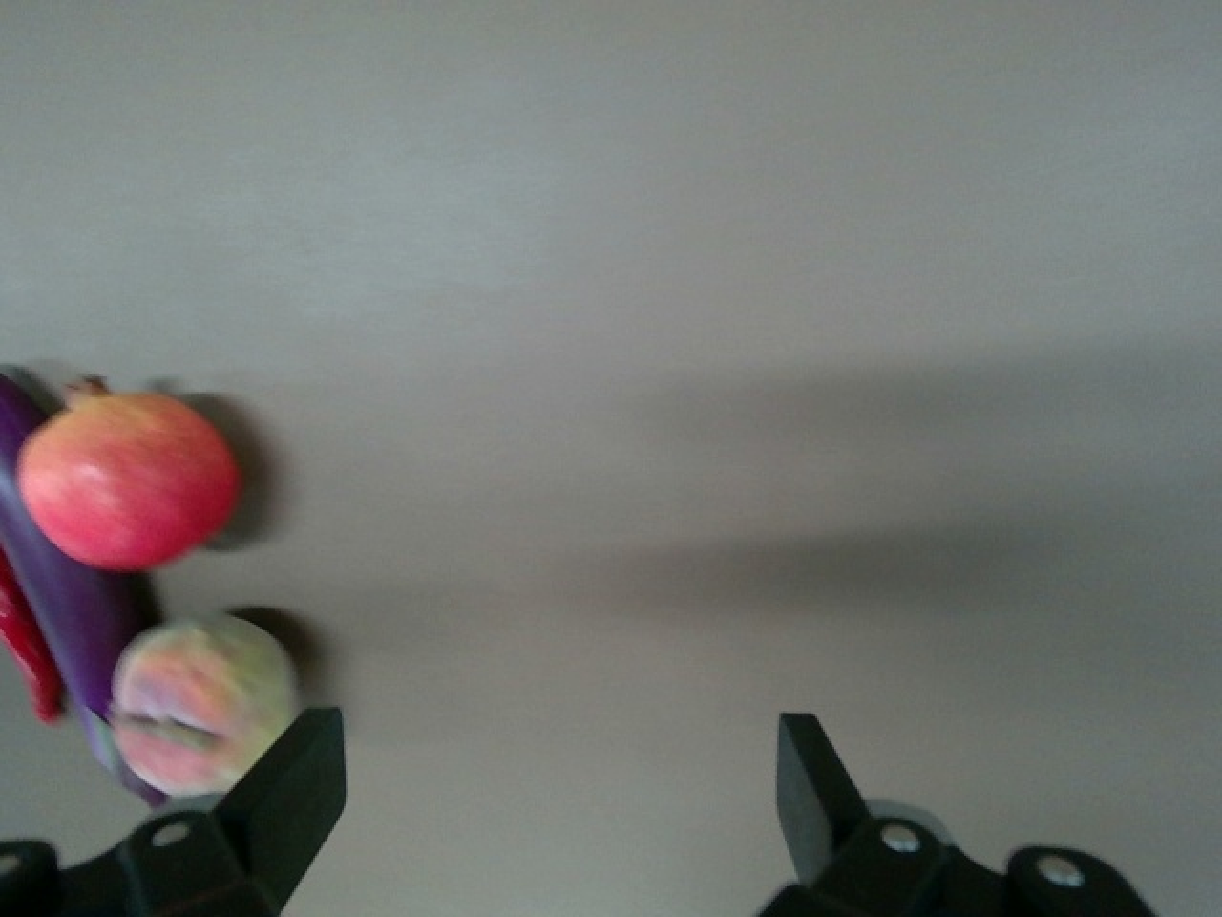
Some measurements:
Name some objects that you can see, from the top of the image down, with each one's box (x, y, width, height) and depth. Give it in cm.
purple eggplant: [0, 369, 164, 437], 35.1 cm
red pomegranate: [17, 378, 224, 193], 29.5 cm
red chili pepper: [0, 550, 65, 172], 37.5 cm
peach: [111, 615, 189, 182], 32.3 cm

